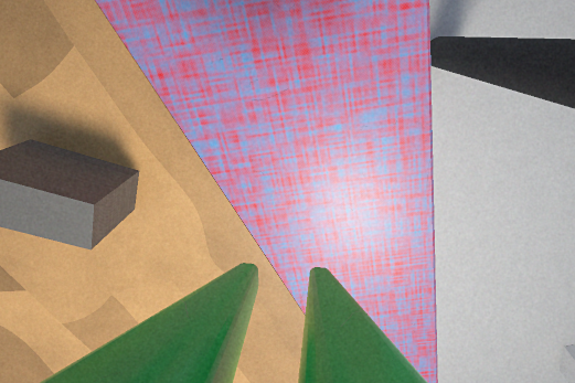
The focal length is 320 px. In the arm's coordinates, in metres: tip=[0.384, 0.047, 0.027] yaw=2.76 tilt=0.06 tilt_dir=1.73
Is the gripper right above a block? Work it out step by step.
Block: at (51, 193)
Going straight down, the gripper lands at: (304, 149)
Gap right in the picture: about -0.121 m
Gap up in the picture: about -0.013 m
Picture right, in the arm's axes = (cos(yaw), sin(yaw)) = (cos(2.76), sin(2.76)) = (-0.928, 0.372)
Picture up, in the arm's axes = (-sin(yaw), cos(yaw)) = (-0.372, -0.928)
Move = gap right * picture right + gap up * picture up = -0.121 * (-0.928, 0.372) + (-0.013) * (-0.372, -0.928) = (0.117, -0.033) m
Target = tip + move = (0.384, 0.047) + (0.117, -0.033) = (0.501, 0.014) m
Length of the move = sqrt(0.117^2 + (-0.033)^2) = 0.122 m
Lined up (within 0.02 m)? 0.122 >= 0.02, so no
